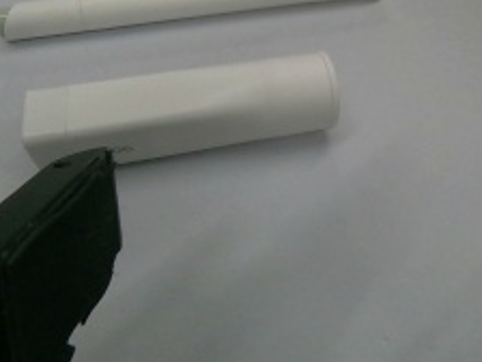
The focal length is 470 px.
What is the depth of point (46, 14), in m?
0.161
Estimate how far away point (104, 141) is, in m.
0.127
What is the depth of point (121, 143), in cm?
12.9
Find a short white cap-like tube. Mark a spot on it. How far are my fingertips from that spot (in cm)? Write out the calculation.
Where the fingertips would meet: at (312, 166), depth ≈ 11.2 cm
Short white cap-like tube: at (166, 113), depth ≈ 12.7 cm
Forward = object depth - fingertip depth = 12.7 - 11.2 = 1.5 cm
Right of the fingertips ≈ -3.8 cm
Down from the fingertips ≈ -1.4 cm
Total distance = sqrt(forward^2 + right^2 + down^2) = sqrt(1.5^2 + (-3.8)^2 + (-1.4)^2) = 4.3 cm
